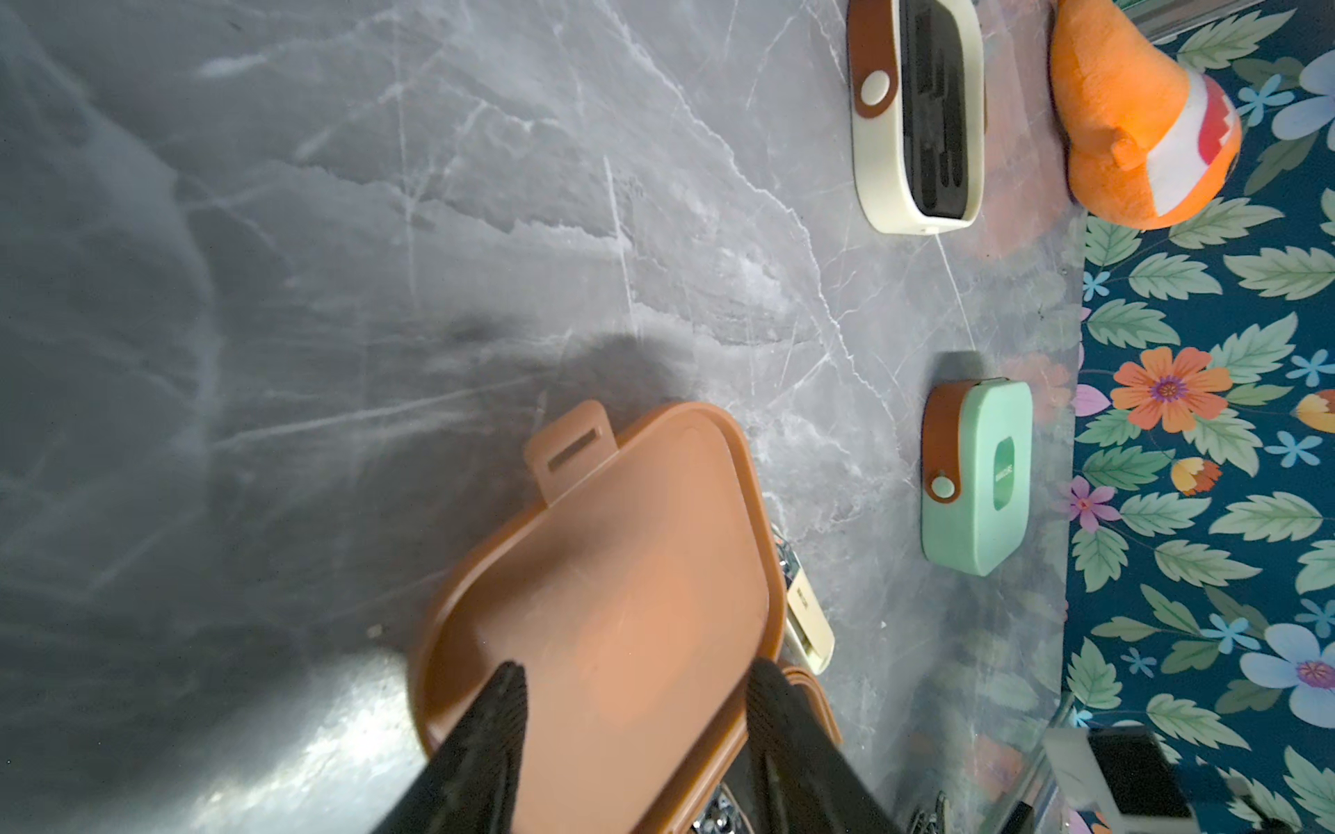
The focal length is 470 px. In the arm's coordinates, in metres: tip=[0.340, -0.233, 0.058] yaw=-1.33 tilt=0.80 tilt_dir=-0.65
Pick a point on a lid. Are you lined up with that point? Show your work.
Lid: at (623, 589)
Spot straight below the gripper: (566, 627)
Offset right in the picture ≈ 0.017 m
Offset up in the picture ≈ 0.006 m
Picture right, in the arm's axes = (cos(yaw), sin(yaw)) = (cos(-1.33), sin(-1.33)) = (0.238, -0.971)
Picture up, in the arm's axes = (-sin(yaw), cos(yaw)) = (0.971, 0.238)
Move = offset right × picture right + offset up × picture up = 0.017 × (0.238, -0.971) + 0.006 × (0.971, 0.238) = (0.010, -0.015) m
Goal = tip + move = (0.340, -0.233) + (0.010, -0.015) = (0.350, -0.248) m
Distance to move = √(0.010² + (-0.015)²) = 0.018 m
Lined up (within 0.02 m)? 0.018 < 0.02, so yes
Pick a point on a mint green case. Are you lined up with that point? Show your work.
Mint green case: at (971, 528)
Spot straight below the gripper: (566, 627)
Offset right in the picture ≈ 0.249 m
Offset up in the picture ≈ -0.008 m (as if seen from straight overhead; perspective puts the point's pixel above the landing spot)
Picture right, in the arm's axes = (cos(yaw), sin(yaw)) = (cos(-1.33), sin(-1.33)) = (0.238, -0.971)
Picture up, in the arm's axes = (-sin(yaw), cos(yaw)) = (0.971, 0.238)
Move = offset right × picture right + offset up × picture up = 0.249 × (0.238, -0.971) + (-0.008) × (0.971, 0.238) = (0.051, -0.244) m
Goal = tip + move = (0.340, -0.233) + (0.051, -0.244) = (0.391, -0.477) m
Distance to move = √(0.051² + (-0.244)²) = 0.249 m
Lined up (within 0.02 m)? 0.249 ≥ 0.02, so no
